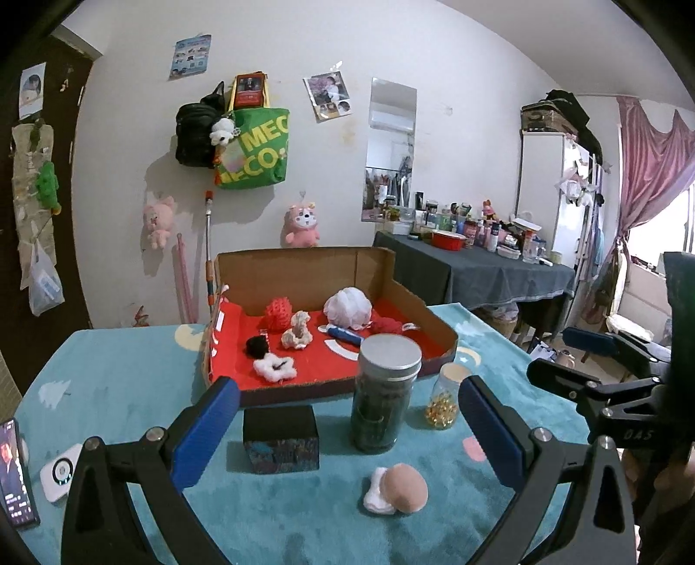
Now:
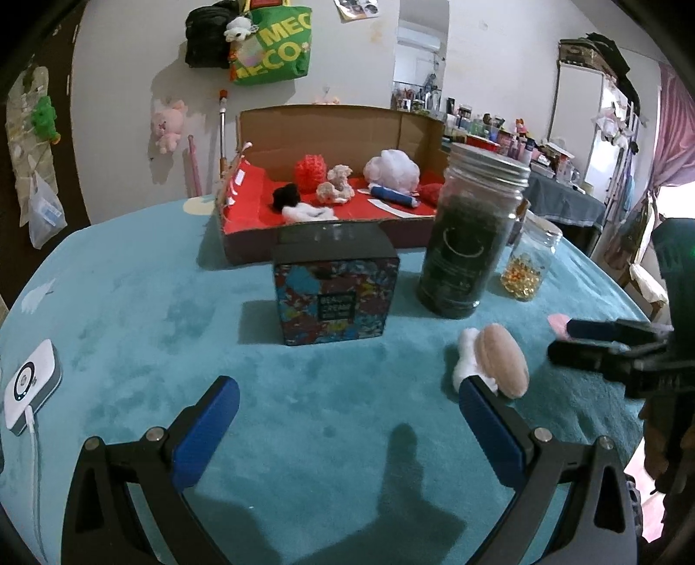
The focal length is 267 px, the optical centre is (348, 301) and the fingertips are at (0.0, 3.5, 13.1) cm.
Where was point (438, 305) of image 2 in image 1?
[361, 446]
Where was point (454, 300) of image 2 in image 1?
[371, 444]
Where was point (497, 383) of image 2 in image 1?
[394, 506]
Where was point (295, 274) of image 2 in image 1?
[256, 444]
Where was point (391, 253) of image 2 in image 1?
[313, 432]
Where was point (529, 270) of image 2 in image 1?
[447, 404]
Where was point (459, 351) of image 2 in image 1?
[371, 482]
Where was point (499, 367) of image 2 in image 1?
[395, 496]
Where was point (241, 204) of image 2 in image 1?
[221, 353]
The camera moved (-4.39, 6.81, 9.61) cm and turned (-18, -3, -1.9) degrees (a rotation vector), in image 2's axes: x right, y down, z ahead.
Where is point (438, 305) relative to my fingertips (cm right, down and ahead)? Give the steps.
Match in image 1: (361, 446)
Lens distortion: significant, but it mostly cancels in the depth
With the camera's turn undone = (361, 446) rotated by (18, 3, 1.9) degrees = (370, 351)
Shift in x = 370 - 438 = -68 px
Pixels from centre = 370 - 348 = 22 px
Depth = (focal length * move right - pixels from centre * move ahead) / shift = (267 * (-4.39) - 22 * 9.61) / (-68) = (-1172.13 - 211.42) / (-68) = -1383.55 / (-68) = 20.3 cm
Right of the camera ~ 7.1 cm
Down from the camera ~ 0.3 cm
Offset = (right, down, depth) - fingertips = (7.1, 0.3, 20.3) - (0.0, 3.5, 13.1) = (7.1, -3.2, 7.2) cm
Would closing now pinch that exact spot? no
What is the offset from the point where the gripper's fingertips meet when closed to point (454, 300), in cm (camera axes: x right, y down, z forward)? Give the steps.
Match in image 1: (371, 444)
Lens distortion: significant, but it mostly cancels in the depth
With the camera's turn undone = (371, 444) rotated by (18, 3, 1.9) degrees = (379, 350)
Shift in x = 379 - 454 = -75 px
Pixels from centre = 379 - 348 = 31 px
Depth = (focal length * move right - pixels from centre * move ahead) / shift = (267 * (-4.39) - 31 * 9.61) / (-75) = (-1172.13 - 297.91) / (-75) = -1470.04 / (-75) = 19.6 cm
Right of the camera ~ 8.2 cm
Down from the camera ~ -0.1 cm
Offset = (right, down, depth) - fingertips = (8.2, -0.1, 19.6) - (0.0, 3.5, 13.1) = (8.2, -3.6, 6.5) cm
Would closing now pinch that exact spot? no
